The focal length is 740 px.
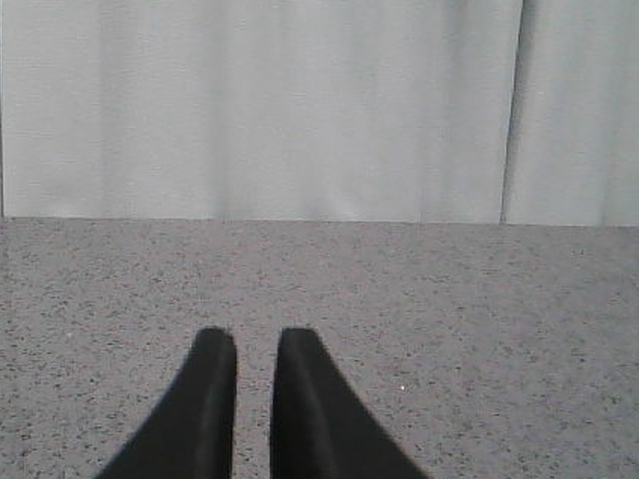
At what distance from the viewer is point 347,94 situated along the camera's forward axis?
60.6 centimetres

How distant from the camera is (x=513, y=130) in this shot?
64.8 centimetres

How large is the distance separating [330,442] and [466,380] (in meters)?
0.38

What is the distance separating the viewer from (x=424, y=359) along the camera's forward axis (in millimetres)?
462

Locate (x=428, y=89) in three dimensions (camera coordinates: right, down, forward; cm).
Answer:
(9.1, -12.5, 62.0)

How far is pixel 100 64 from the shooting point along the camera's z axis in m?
0.56

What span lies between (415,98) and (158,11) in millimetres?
223

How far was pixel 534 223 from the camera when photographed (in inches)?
27.06

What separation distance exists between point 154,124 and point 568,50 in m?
0.35

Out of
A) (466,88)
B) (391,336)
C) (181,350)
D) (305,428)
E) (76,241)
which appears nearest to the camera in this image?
(305,428)

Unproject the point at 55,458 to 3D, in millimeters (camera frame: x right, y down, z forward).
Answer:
(-125, 103, 355)

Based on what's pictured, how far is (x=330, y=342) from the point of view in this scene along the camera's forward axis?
0.47 m

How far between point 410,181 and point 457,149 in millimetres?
48

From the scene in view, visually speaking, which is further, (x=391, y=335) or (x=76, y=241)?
(x=76, y=241)

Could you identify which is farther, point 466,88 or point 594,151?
point 594,151

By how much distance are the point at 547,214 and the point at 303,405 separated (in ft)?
2.08

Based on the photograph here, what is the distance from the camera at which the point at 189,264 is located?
0.56 metres

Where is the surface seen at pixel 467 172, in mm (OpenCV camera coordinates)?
(128, -59, 656)

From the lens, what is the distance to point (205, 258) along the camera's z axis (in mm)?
569

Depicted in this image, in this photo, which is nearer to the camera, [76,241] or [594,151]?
[76,241]

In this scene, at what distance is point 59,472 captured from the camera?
0.35m

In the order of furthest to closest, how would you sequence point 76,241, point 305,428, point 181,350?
point 76,241
point 181,350
point 305,428

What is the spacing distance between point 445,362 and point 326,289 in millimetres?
108
